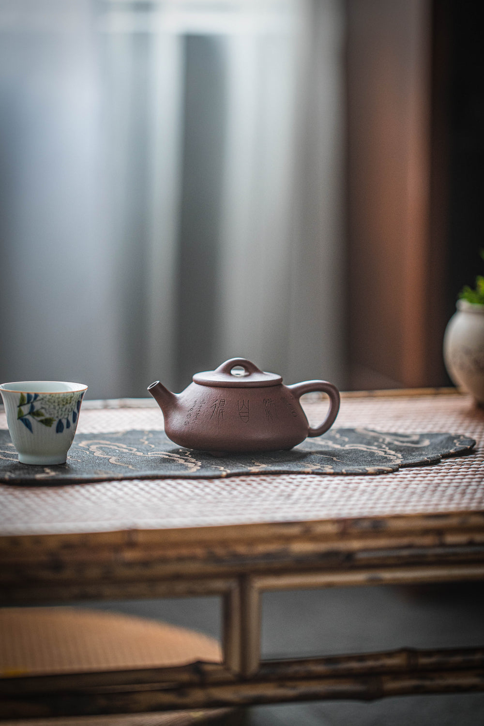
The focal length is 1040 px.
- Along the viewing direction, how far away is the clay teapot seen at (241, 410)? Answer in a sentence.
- The camera is 83.3 centimetres from the clay teapot seen at (241, 410).
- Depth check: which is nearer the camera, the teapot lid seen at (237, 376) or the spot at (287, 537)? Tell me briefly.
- The spot at (287, 537), it seems.
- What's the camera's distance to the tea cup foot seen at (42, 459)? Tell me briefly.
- About 81.4 centimetres from the camera.
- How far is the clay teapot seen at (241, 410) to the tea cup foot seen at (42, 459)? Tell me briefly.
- Close to 16.1 centimetres.
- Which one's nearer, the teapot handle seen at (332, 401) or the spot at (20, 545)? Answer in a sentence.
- Pretty sure it's the spot at (20, 545).
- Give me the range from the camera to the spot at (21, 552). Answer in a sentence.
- I'd estimate 68.8 centimetres.
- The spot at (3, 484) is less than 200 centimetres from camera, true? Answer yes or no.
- yes
